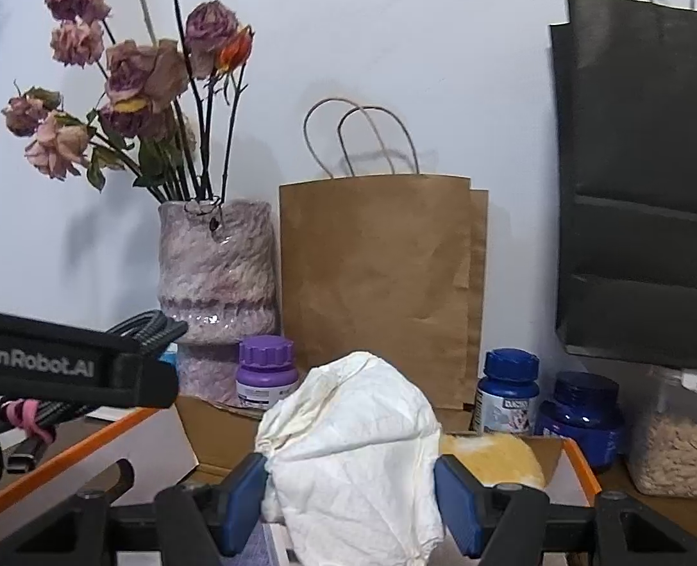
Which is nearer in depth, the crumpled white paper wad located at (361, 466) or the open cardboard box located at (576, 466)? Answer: the crumpled white paper wad
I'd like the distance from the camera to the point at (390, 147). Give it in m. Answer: 0.508 m
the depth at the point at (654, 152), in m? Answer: 0.320 m
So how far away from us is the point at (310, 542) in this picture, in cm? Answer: 11.5 cm
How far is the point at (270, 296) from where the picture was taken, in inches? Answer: 20.0 in
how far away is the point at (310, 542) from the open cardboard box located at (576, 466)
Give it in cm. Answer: 23.2 cm
